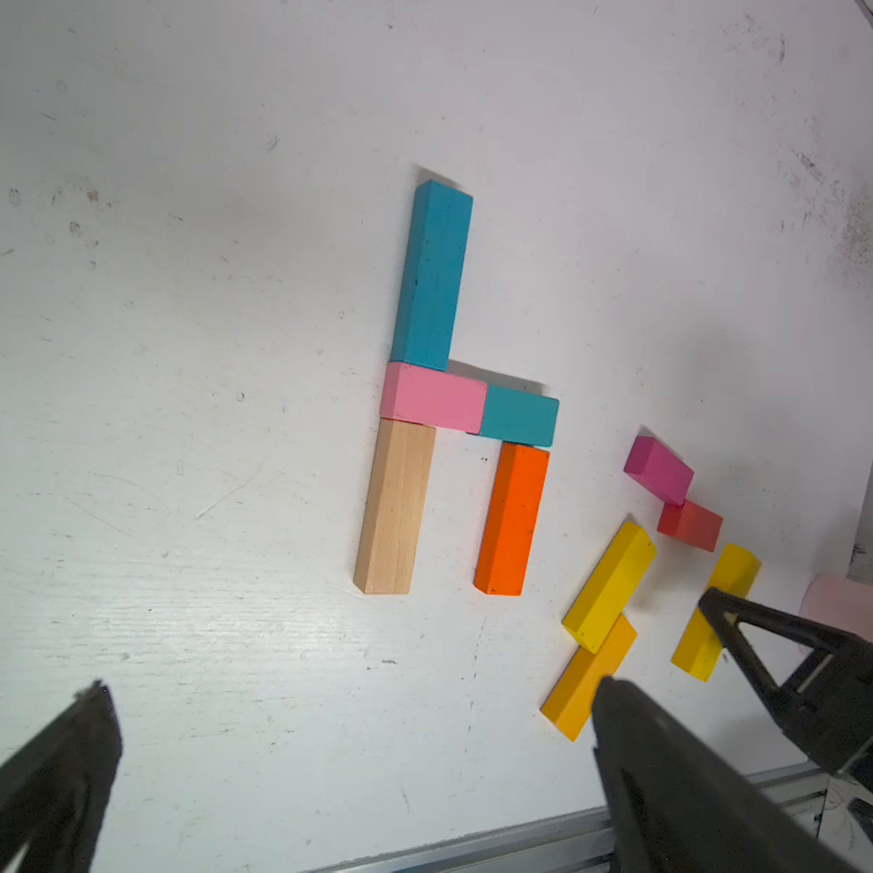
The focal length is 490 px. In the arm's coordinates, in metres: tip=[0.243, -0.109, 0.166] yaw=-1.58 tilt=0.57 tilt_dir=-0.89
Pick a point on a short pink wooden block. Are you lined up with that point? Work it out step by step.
Short pink wooden block: at (431, 398)
Spot straight below the gripper: (218, 506)
Error right in the image: about 0.113 m
Error up in the image: about 0.047 m
Image right, in the arm's axes = (cos(yaw), sin(yaw)) = (cos(-1.58), sin(-1.58)) = (-0.009, -1.000)
Image up, in the arm's axes = (-sin(yaw), cos(yaw)) = (1.000, -0.009)
Move = error right * image right + error up * image up = 0.113 * (-0.009, -1.000) + 0.047 * (1.000, -0.009) = (0.046, -0.113) m
Goal = tip + move = (0.243, -0.109) + (0.046, -0.113) = (0.289, -0.222) m
Distance to move = sqrt(0.046^2 + (-0.113)^2) = 0.122 m
Lined up (within 0.02 m)? 0.122 >= 0.02, so no
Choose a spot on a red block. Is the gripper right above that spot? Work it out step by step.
Red block: at (688, 522)
Spot straight below the gripper: (218, 506)
Error right in the image: about 0.360 m
Error up in the image: about -0.053 m
Image right, in the arm's axes = (cos(yaw), sin(yaw)) = (cos(-1.58), sin(-1.58)) = (-0.009, -1.000)
Image up, in the arm's axes = (-sin(yaw), cos(yaw)) = (1.000, -0.009)
Move = error right * image right + error up * image up = 0.360 * (-0.009, -1.000) + (-0.053) * (1.000, -0.009) = (-0.056, -0.360) m
Goal = tip + move = (0.243, -0.109) + (-0.056, -0.360) = (0.187, -0.469) m
Distance to move = sqrt((-0.056)^2 + (-0.360)^2) = 0.364 m
Lined up (within 0.02 m)? 0.364 >= 0.02, so no
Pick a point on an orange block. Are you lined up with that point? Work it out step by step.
Orange block: at (519, 486)
Spot straight below the gripper: (218, 506)
Error right in the image: about 0.180 m
Error up in the image: about -0.006 m (measured in the arm's xy plane; from this camera angle, the point appears above the landing spot)
Image right, in the arm's axes = (cos(yaw), sin(yaw)) = (cos(-1.58), sin(-1.58)) = (-0.009, -1.000)
Image up, in the arm's axes = (-sin(yaw), cos(yaw)) = (1.000, -0.009)
Move = error right * image right + error up * image up = 0.180 * (-0.009, -1.000) + (-0.006) * (1.000, -0.009) = (-0.008, -0.180) m
Goal = tip + move = (0.243, -0.109) + (-0.008, -0.180) = (0.235, -0.289) m
Distance to move = sqrt((-0.008)^2 + (-0.180)^2) = 0.180 m
Lined up (within 0.02 m)? 0.180 >= 0.02, so no
